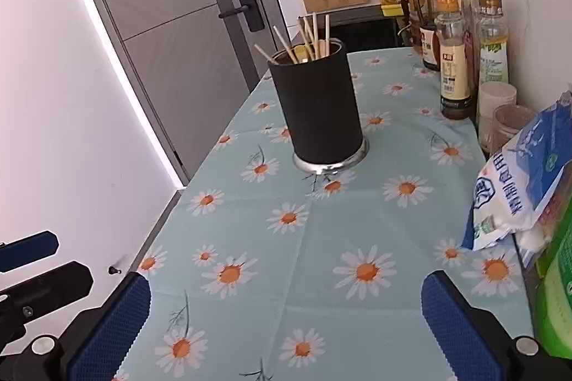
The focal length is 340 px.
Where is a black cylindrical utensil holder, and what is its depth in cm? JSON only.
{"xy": [316, 91], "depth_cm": 41.6}
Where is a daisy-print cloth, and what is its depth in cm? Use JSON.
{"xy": [286, 340], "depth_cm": 29.6}
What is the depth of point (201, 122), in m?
1.78
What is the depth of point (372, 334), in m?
0.28
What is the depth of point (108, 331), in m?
0.08
